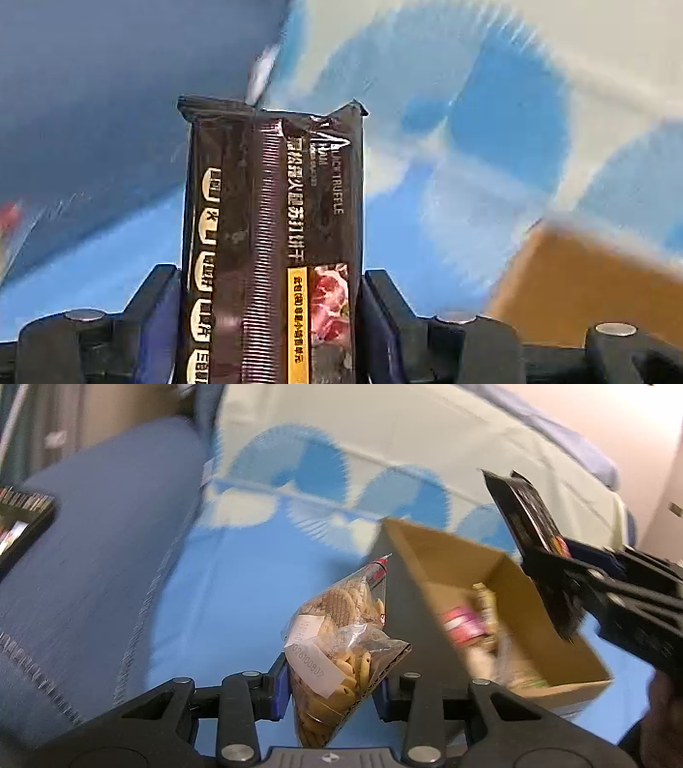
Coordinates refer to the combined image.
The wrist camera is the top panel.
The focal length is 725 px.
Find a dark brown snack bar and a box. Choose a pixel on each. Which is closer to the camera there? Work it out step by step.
Dark brown snack bar: pixel (270, 241), depth ≈ 12.2 cm
Box: pixel (667, 318), depth ≈ 40.8 cm
Compare the depths: 12.2 < 40.8
Answer: dark brown snack bar
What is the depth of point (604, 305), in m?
0.431
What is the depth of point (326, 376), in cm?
10.7
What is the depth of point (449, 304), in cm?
56.1
